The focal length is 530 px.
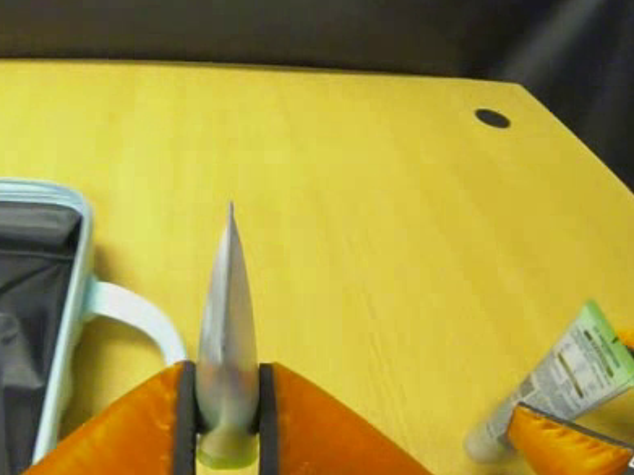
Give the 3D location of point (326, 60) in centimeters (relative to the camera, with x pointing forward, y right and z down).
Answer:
(69.6, 1.9, -28.2)

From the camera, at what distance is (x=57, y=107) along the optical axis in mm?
523

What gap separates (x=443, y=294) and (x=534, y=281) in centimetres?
9.8

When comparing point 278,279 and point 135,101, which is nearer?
point 278,279

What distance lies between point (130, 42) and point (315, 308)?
1.603ft

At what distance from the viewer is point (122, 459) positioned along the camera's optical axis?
0.091 m

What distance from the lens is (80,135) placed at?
1.612 feet

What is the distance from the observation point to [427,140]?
0.595m

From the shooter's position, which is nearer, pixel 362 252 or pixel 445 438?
pixel 445 438

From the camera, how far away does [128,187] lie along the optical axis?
0.446 metres

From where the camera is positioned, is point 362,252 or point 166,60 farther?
point 166,60

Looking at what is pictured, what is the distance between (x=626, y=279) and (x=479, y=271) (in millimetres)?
179

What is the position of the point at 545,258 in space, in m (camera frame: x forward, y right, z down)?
(0.465, 0.219, 0.029)

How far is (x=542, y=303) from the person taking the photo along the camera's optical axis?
0.421 m

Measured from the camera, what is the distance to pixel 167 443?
0.099 m

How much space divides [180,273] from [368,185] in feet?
0.713

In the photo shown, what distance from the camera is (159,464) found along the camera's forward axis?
0.299ft
